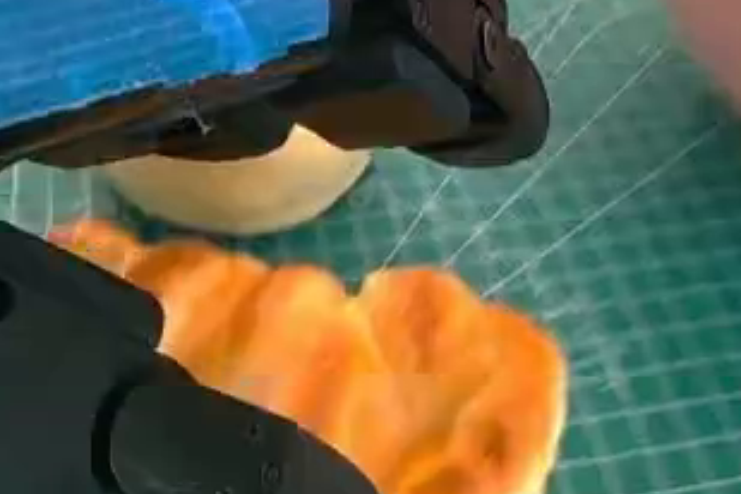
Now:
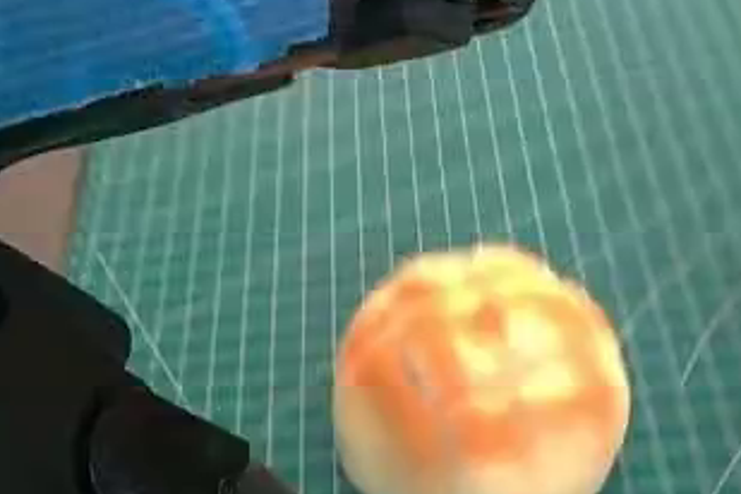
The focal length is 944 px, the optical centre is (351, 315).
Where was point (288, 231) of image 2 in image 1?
out of view
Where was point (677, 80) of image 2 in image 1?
out of view
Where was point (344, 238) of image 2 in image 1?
out of view
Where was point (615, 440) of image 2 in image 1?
hidden
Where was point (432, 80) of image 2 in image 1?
out of view
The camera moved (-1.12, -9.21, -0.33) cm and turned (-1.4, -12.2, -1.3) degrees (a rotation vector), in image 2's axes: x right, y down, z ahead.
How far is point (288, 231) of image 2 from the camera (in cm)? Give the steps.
Same point in image 1: out of view, so can't triangulate
Depth ~ 32.7 cm
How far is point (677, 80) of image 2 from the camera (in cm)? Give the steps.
Same point in image 1: out of view, so can't triangulate
Depth ~ 33.7 cm
